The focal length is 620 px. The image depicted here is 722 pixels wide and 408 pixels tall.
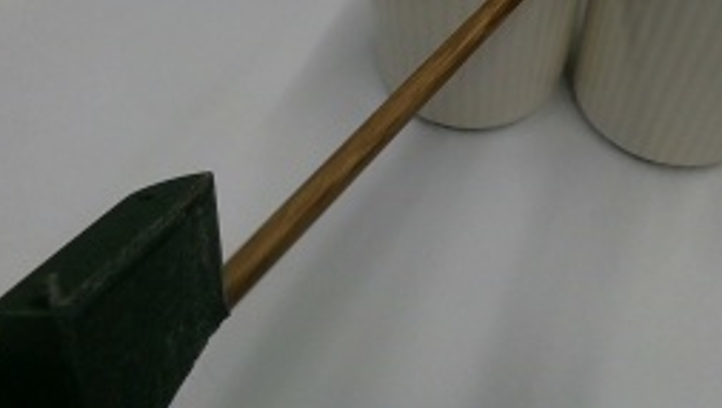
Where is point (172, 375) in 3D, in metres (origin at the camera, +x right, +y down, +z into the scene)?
(-0.024, 0.022, 0.086)

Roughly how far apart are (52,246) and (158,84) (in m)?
0.089

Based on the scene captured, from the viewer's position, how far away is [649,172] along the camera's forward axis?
0.818 ft

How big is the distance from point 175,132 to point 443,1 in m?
0.144

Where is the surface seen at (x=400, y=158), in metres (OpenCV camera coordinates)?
(0.018, -0.020, 0.267)

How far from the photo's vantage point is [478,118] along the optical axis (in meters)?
0.258

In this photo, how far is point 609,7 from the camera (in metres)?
0.210

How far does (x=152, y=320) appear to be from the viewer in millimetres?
79

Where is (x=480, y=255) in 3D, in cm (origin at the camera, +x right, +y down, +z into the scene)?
(4.7, 2.0, 24.1)

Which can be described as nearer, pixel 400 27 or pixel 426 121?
pixel 400 27

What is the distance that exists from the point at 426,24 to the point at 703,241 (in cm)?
13.7

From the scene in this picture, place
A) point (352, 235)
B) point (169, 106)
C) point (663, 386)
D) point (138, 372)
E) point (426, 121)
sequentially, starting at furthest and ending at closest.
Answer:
point (169, 106), point (426, 121), point (352, 235), point (663, 386), point (138, 372)

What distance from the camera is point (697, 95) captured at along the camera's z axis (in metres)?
0.208

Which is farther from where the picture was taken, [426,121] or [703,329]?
[426,121]

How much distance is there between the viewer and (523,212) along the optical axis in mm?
247

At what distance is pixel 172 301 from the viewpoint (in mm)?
84

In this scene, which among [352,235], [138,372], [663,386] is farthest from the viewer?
[352,235]

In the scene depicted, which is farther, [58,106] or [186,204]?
[58,106]

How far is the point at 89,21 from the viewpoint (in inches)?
13.16

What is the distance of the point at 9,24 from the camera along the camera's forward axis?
0.340 meters

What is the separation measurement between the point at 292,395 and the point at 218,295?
13.7 centimetres

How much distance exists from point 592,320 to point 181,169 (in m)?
0.181

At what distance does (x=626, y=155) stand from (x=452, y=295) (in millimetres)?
99
